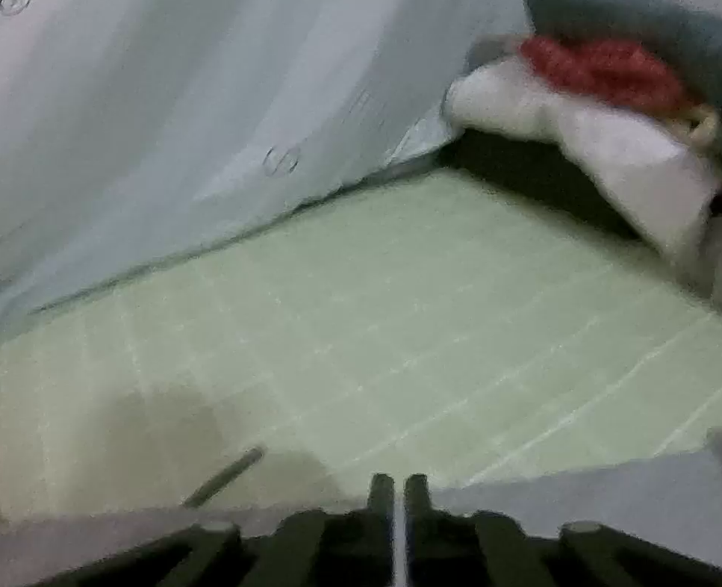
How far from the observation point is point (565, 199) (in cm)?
45.9

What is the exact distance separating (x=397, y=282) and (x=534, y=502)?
0.214 m

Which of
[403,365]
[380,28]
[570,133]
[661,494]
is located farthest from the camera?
[380,28]

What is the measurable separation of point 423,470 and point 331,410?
0.069 metres

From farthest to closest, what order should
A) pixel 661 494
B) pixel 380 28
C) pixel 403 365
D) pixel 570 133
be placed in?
pixel 380 28
pixel 570 133
pixel 403 365
pixel 661 494

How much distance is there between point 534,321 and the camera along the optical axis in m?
0.348

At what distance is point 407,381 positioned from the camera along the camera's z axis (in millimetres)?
319

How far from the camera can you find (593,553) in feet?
0.231

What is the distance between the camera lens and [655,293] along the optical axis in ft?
1.163

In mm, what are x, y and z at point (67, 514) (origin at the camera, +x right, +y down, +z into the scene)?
(-167, 118, 263)

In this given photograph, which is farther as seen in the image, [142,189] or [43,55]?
[142,189]

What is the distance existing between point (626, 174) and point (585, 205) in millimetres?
77

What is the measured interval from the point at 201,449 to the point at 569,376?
21.3 cm

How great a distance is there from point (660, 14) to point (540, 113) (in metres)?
0.140

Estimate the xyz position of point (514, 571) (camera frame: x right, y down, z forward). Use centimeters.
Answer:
(2.1, 3.8, 6.7)

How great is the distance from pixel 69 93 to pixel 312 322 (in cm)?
26.4

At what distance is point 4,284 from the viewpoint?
421 millimetres

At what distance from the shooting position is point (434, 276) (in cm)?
41.4

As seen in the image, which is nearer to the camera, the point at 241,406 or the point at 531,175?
the point at 241,406

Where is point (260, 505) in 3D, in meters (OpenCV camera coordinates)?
(-0.050, 0.103, 0.256)

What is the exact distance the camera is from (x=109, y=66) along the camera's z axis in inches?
15.05

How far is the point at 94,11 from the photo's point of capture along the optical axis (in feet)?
1.159
